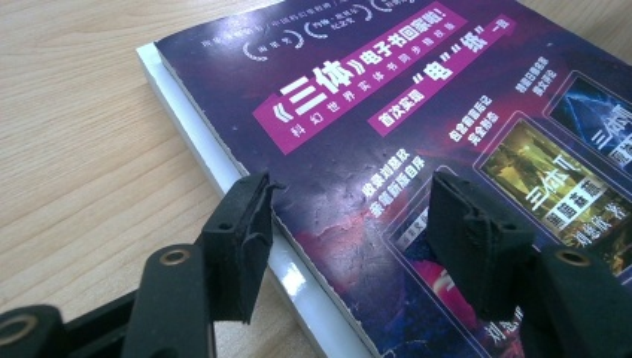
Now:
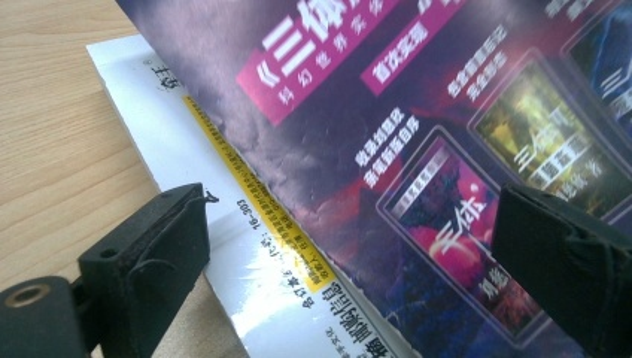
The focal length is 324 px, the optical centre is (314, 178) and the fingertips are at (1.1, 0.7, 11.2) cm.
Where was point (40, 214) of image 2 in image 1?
[106, 197]
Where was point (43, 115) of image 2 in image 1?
[98, 108]
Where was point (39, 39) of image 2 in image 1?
[86, 37]
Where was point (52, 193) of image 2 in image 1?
[114, 179]
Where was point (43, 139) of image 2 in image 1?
[101, 130]
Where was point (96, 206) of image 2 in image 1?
[152, 190]
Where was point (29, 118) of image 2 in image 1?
[86, 112]
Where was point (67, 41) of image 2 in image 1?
[111, 37]
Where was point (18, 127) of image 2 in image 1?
[79, 120]
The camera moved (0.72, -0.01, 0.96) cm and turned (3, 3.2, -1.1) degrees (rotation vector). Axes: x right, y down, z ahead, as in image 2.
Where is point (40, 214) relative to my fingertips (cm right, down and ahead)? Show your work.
Match in image 1: (106, 197)
Lens distortion: small
Without the rotation = (106, 197) rotated by (-3, -3.2, 1.1) degrees = (78, 211)
Parallax in x = 78 − 40 = 38 px
Pixels from centre = 78 − 314 = -236 px
Depth = (focal length × move right − pixels from centre × move ahead) / parallax = (324 × 0.72 − (-236) × 0.96) / 38 = (233.28 − (-226.56)) / 38 = 459.84 / 38 = 12.1 cm
Right of the camera ≈ -10.4 cm
Down from the camera ≈ 1.4 cm
Offset = (right, down, depth) − fingertips = (-10.4, 1.4, 12.1) − (1.1, 0.7, 11.2) = (-11.5, 0.7, 0.9) cm
Between the fingers? no
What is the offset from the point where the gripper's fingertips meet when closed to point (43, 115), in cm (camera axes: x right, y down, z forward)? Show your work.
Match in image 1: (98, 108)
Lens distortion: small
Without the rotation = (98, 108) rotated by (-3, -3.2, 1.1) degrees = (75, 119)
Parallax in x = 75 − 43 = 32 px
Pixels from centre = 75 − 314 = -239 px
Depth = (focal length × move right − pixels from centre × move ahead) / parallax = (324 × 0.72 − (-239) × 0.96) / 32 = (233.28 − (-229.44)) / 32 = 462.72 / 32 = 14.5 cm
Right of the camera ≈ -12.3 cm
Down from the camera ≈ -2.8 cm
Offset = (right, down, depth) − fingertips = (-12.3, -2.8, 14.5) − (1.1, 0.7, 11.2) = (-13.4, -3.5, 3.3) cm
Between the fingers? no
